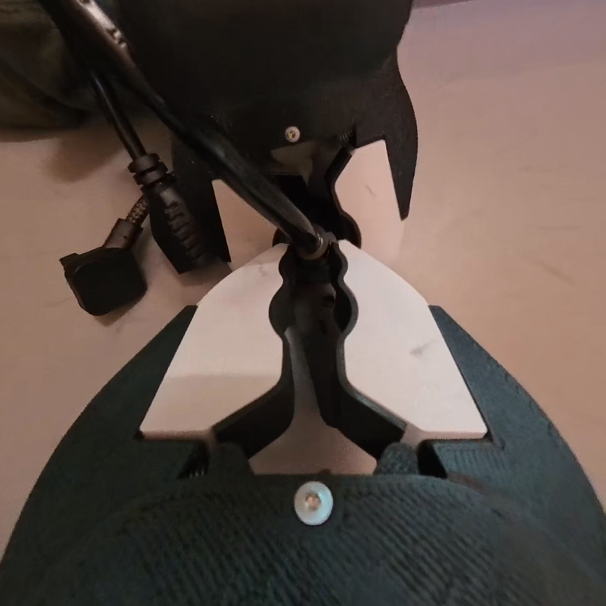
The spot at pixel <395, 421> or the spot at pixel <45, 389>, farther from camera?
=> the spot at pixel <45, 389>
The spot at pixel <93, 37> or the tabletop at <561, 173>, farther from camera?
=> the tabletop at <561, 173>
The spot at pixel <90, 172> or the spot at pixel <528, 332>, farther from camera?
=> the spot at pixel <90, 172>
What is the depth value of the spot at pixel <87, 136> in meters?
=> 0.228m
